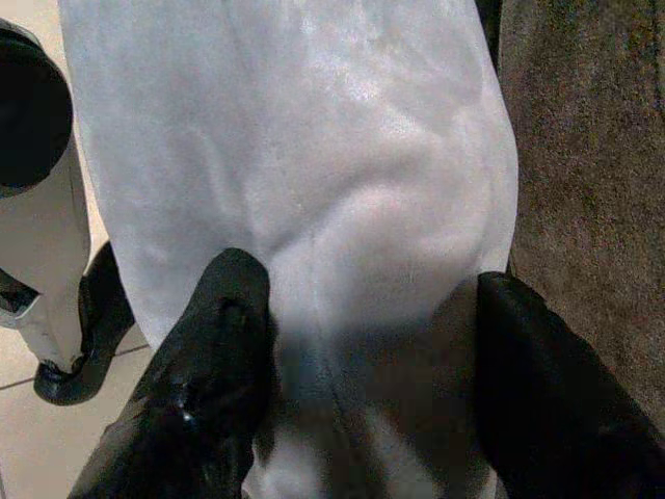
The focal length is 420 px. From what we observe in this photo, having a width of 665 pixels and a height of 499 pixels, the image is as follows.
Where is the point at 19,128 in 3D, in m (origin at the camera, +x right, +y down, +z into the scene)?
(-0.171, -0.065, 0.226)

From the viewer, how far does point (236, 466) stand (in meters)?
0.06

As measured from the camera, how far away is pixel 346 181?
73 millimetres

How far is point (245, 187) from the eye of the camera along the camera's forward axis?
3.26 inches

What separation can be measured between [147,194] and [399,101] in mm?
66

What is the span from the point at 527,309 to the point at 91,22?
4.50 inches

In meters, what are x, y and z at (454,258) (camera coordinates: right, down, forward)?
(0.022, 0.002, 0.077)

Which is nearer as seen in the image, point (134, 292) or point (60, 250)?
point (134, 292)

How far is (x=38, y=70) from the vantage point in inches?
9.13

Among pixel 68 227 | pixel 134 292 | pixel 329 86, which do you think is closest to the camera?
pixel 329 86

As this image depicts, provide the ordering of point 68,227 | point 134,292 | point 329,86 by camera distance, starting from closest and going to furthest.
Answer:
point 329,86 → point 134,292 → point 68,227

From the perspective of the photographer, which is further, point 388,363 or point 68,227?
point 68,227

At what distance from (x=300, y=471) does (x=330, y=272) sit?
3.9 cm

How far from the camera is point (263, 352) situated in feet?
0.25

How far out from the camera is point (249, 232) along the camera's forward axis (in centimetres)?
8.5

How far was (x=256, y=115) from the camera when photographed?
77 mm

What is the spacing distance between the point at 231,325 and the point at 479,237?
48 millimetres

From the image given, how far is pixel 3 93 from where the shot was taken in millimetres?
217

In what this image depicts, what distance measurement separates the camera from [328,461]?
77mm

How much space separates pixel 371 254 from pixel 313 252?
1.1cm

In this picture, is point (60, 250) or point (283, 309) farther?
point (60, 250)

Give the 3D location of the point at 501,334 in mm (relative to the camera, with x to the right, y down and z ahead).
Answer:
(30, 15, 75)

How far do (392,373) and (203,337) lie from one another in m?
0.03
